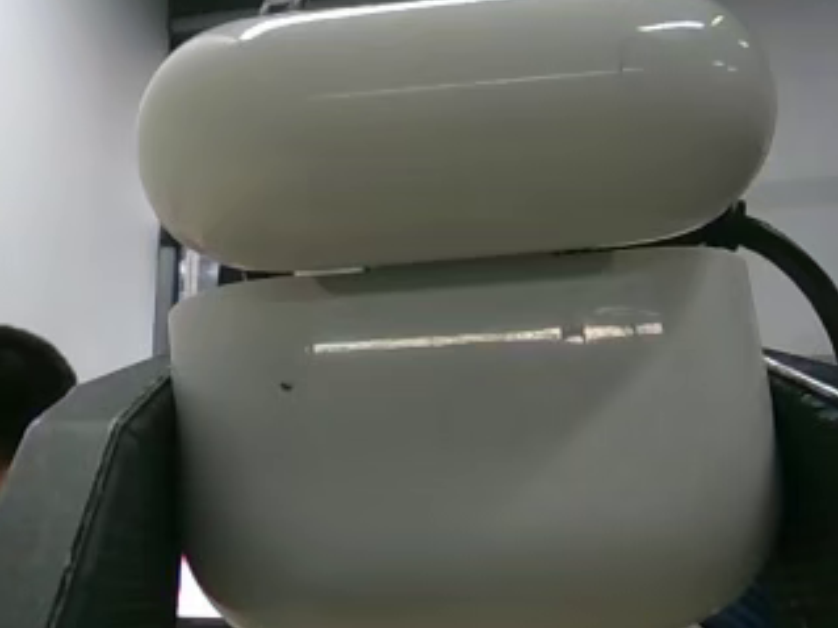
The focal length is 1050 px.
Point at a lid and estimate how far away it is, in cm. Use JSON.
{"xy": [455, 122], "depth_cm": 8.1}
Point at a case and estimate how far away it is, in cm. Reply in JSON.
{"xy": [461, 432], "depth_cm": 8.7}
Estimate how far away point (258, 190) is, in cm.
8.3
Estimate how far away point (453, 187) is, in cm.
8.3
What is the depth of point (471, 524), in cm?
8.5
